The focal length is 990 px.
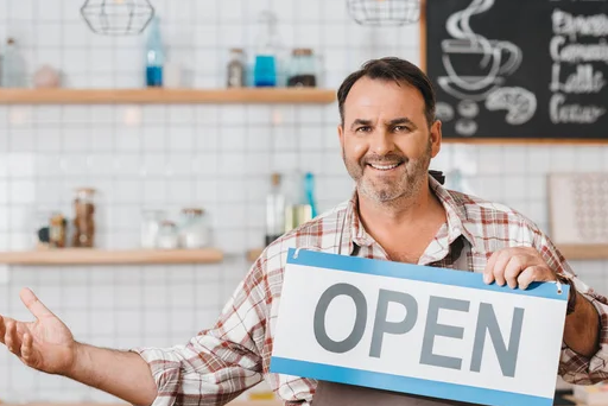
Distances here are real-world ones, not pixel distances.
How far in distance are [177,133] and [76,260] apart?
0.64m

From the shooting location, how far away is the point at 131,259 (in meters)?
3.65

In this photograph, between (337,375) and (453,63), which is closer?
(337,375)

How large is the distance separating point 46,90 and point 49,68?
13 cm

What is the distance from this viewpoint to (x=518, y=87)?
3.95 meters

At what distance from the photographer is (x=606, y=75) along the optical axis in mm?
3973

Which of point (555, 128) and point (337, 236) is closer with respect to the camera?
point (337, 236)

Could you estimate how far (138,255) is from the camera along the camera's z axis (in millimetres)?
3658

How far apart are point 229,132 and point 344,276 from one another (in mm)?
2123

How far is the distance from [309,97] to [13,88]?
112cm

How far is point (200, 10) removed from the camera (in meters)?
3.91

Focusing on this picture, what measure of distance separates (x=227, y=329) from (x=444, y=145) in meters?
2.10

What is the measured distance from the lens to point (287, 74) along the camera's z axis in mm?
3877

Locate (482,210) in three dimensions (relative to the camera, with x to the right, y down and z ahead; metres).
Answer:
(0.37, 0.02, 2.02)

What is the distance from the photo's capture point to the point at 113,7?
3.84m

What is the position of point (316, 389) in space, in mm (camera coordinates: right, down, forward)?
(24, 364, 1925)

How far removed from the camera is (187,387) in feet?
6.48

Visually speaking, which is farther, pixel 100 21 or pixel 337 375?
pixel 100 21

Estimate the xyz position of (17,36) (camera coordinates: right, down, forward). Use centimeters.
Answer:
(-111, -65, 387)

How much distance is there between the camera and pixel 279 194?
153 inches

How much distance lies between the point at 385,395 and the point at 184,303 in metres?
2.13
